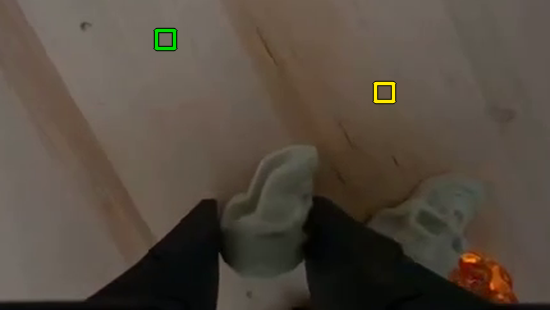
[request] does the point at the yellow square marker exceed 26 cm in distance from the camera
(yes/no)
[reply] no
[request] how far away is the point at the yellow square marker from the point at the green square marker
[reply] 5.6 cm
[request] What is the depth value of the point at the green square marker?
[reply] 10.2 cm
